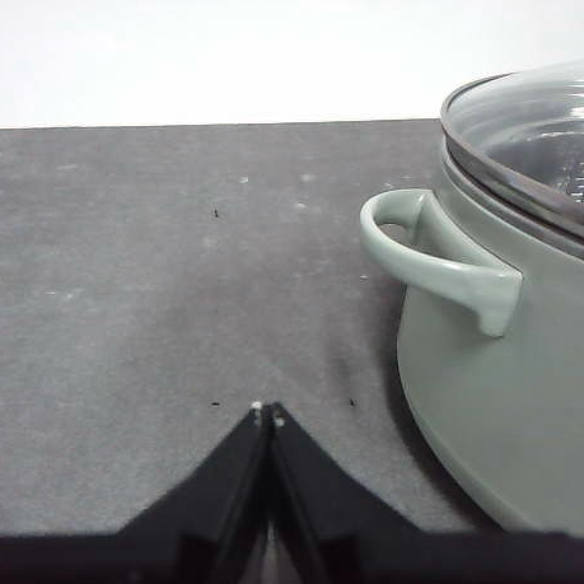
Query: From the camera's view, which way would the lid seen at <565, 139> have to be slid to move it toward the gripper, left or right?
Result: Left
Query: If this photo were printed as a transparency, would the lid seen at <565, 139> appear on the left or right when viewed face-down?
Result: Left
